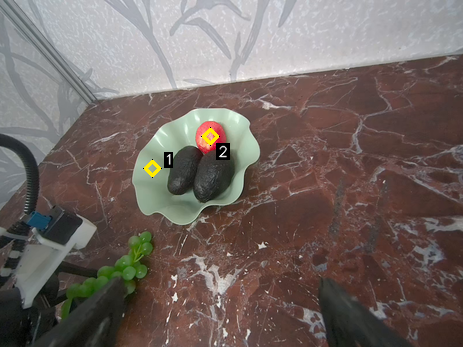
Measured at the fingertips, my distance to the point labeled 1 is 31.6 centimetres.
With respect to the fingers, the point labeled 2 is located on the left.
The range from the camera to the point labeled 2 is 34.5 centimetres.
